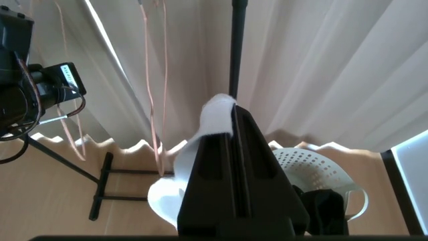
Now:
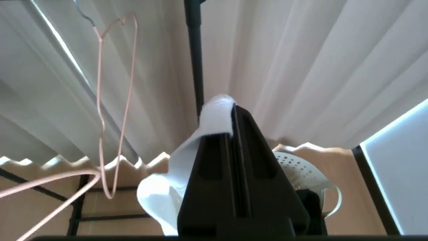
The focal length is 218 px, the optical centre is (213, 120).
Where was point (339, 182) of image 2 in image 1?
[366, 185]
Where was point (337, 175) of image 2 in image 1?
[362, 179]
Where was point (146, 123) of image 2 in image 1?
[171, 110]
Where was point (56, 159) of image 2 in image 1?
[84, 139]
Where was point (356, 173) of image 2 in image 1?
[383, 178]
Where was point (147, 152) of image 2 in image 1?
[169, 139]
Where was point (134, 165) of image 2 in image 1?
[155, 151]
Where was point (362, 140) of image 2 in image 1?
[393, 145]
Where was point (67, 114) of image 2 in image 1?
[98, 96]
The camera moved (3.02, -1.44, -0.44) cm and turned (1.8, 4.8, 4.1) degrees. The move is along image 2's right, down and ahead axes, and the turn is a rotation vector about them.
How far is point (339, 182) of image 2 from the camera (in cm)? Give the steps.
Match in image 1: (366, 185)
Lens distortion: small
Without the rotation = (366, 185) rotated by (-1.8, -4.8, -4.1) degrees = (346, 179)
Parallax in x = 346 − 339 = 7 px, too small to triangulate
Estimated depth ≈ 140.3 cm
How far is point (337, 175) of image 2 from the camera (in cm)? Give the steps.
Match in image 1: (362, 179)
Lens distortion: small
Without the rotation = (362, 179) rotated by (-1.8, -4.8, -4.1) degrees = (341, 173)
Parallax in x = 341 − 337 = 4 px, too small to triangulate
Estimated depth ≈ 142.6 cm
